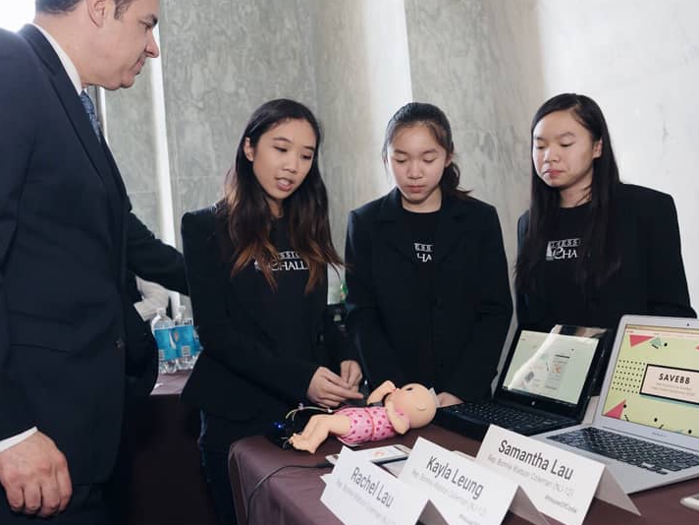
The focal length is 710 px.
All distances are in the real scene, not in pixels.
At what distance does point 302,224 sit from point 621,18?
52.6 inches

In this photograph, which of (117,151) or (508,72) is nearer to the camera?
(508,72)

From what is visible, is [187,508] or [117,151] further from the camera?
[117,151]

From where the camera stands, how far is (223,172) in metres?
3.78

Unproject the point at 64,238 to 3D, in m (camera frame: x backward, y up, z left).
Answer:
(-1.01, 0.03, 0.41)

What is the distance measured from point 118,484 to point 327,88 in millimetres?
2885

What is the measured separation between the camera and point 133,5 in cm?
114

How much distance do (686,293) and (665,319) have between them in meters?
0.54

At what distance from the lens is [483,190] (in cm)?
293

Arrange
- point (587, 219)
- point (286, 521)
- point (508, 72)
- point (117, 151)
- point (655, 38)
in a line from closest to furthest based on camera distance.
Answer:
point (286, 521), point (587, 219), point (655, 38), point (508, 72), point (117, 151)

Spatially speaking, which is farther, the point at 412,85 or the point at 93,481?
the point at 412,85

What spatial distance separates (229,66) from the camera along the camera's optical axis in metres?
3.83

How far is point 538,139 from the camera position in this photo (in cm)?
179

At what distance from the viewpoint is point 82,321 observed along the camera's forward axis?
3.35ft

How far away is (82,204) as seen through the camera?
103 centimetres

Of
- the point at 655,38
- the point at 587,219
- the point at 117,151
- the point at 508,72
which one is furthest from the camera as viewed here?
the point at 117,151

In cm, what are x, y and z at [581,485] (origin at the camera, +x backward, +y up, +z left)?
(-84, -26, -27)

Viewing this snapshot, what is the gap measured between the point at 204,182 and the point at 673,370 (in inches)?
117

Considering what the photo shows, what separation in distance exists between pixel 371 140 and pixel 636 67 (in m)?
1.41

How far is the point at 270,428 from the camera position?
159 centimetres

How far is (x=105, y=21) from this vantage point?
3.70 feet

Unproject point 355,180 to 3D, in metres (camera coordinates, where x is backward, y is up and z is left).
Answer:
(-3.66, 0.42, -0.03)

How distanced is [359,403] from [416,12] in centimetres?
197
